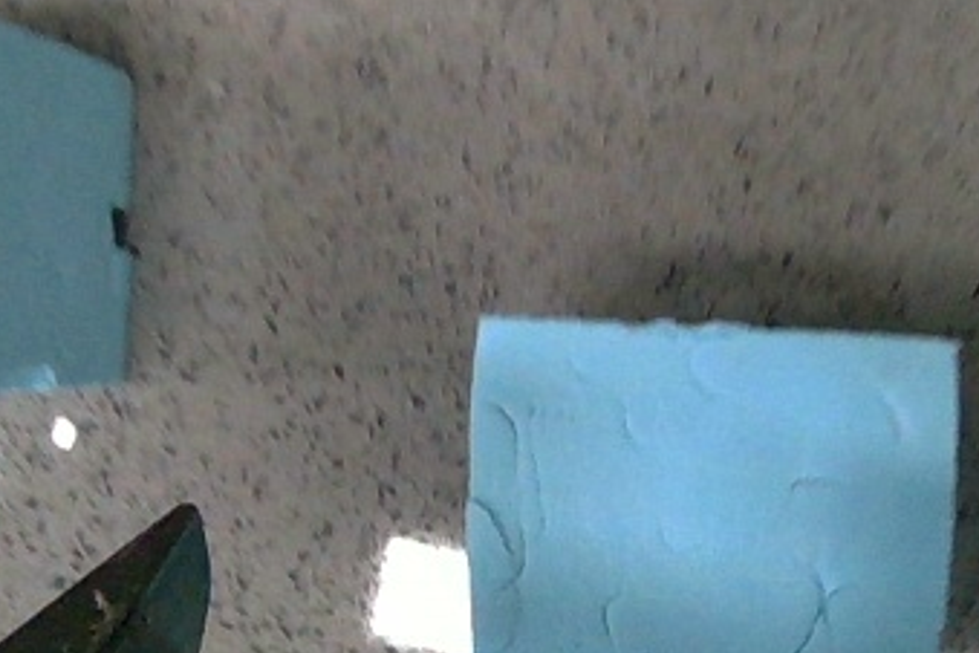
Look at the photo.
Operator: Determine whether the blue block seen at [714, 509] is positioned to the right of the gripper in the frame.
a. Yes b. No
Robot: a
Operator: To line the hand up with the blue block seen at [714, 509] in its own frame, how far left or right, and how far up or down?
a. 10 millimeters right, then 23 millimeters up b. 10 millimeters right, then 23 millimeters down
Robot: b
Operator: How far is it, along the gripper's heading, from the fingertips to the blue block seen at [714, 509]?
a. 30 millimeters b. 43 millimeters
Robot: a
